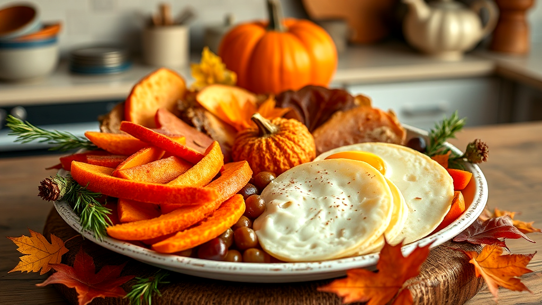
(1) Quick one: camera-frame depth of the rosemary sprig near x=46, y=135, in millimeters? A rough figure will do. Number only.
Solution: 859
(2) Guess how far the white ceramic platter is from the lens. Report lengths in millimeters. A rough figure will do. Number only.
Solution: 664
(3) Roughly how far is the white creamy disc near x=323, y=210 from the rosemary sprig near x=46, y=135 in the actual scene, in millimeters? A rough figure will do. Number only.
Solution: 316
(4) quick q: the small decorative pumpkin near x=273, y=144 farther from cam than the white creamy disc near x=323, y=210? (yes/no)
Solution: Yes
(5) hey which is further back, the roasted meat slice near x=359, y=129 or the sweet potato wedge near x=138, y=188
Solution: roasted meat slice
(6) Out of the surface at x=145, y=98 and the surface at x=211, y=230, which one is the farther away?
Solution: surface at x=145, y=98
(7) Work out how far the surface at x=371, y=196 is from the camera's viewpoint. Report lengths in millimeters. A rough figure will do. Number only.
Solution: 728
